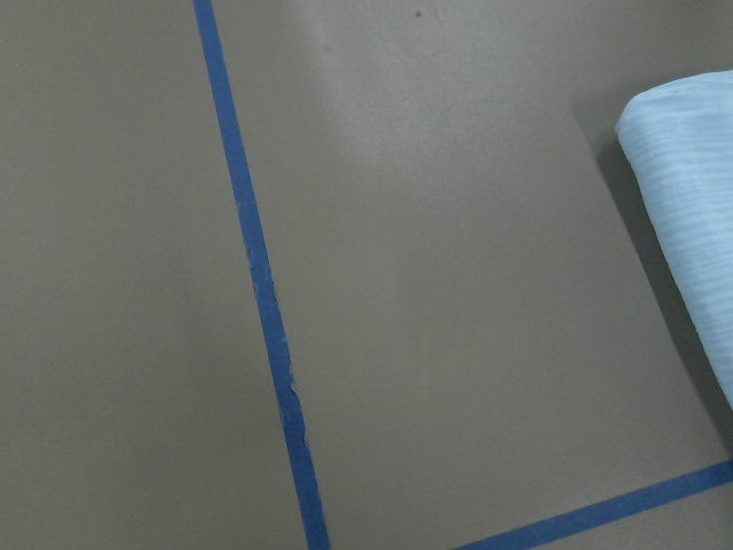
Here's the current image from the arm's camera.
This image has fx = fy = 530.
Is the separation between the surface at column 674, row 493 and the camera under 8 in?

No

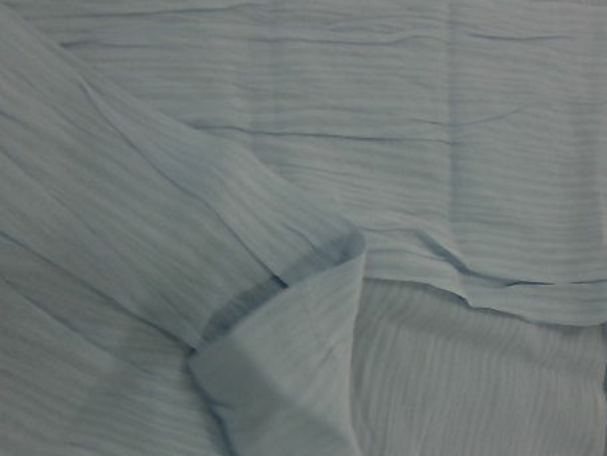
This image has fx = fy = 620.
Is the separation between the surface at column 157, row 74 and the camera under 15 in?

Yes

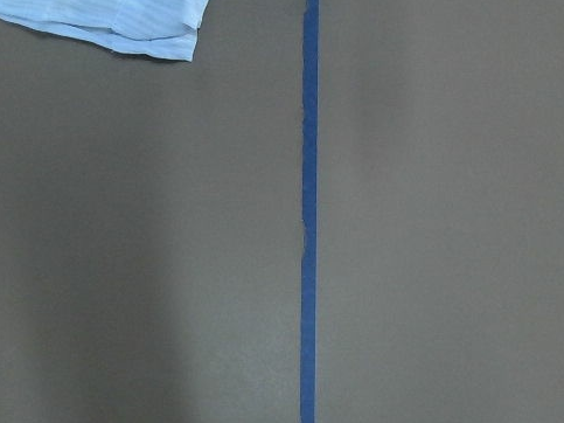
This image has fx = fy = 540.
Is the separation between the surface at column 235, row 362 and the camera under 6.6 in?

No

